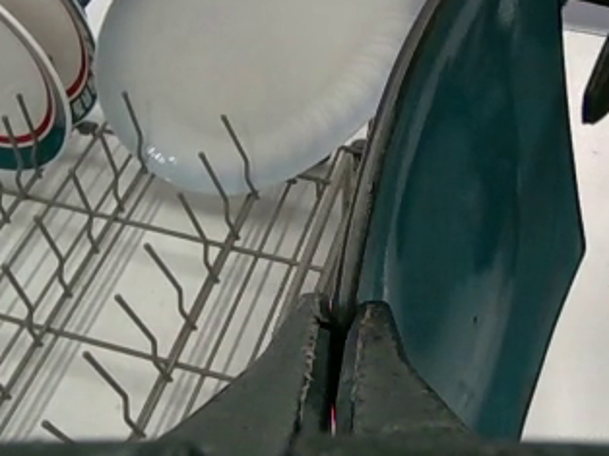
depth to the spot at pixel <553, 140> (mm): 251
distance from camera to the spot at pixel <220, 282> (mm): 628
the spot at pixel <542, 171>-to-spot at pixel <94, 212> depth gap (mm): 401
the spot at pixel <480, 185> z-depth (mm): 208
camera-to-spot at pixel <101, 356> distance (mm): 592
